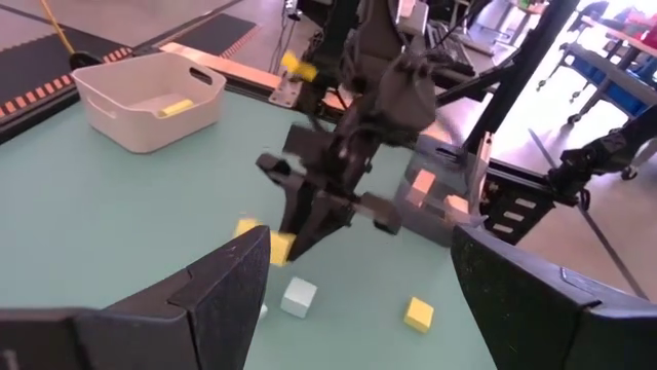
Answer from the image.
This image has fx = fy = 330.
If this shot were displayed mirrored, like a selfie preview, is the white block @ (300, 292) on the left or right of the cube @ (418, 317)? Right
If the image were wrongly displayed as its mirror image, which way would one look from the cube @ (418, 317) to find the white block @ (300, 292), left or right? Right
